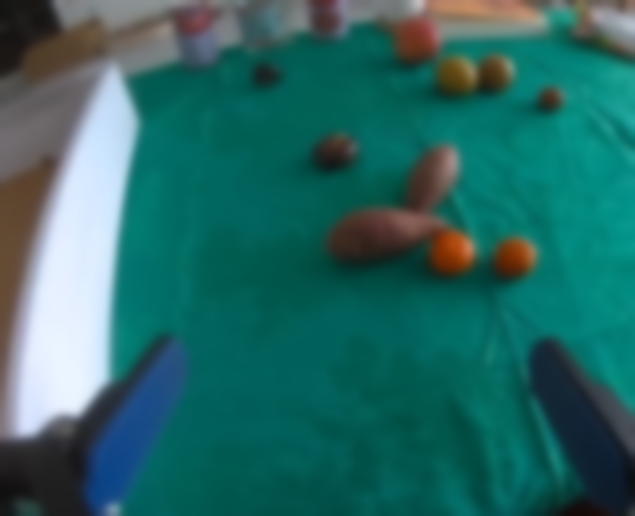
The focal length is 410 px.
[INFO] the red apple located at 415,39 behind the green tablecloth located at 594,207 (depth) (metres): 0.146
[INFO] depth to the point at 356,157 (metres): 0.381
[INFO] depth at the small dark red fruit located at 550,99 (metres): 0.389
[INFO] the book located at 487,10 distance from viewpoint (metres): 0.543
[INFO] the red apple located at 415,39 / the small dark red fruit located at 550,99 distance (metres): 0.185
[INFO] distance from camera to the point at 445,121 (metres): 0.409
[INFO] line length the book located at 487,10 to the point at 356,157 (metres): 0.423
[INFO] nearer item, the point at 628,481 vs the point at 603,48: point at 628,481
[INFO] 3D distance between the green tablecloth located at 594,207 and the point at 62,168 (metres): 0.462
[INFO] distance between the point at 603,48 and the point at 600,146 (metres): 0.314
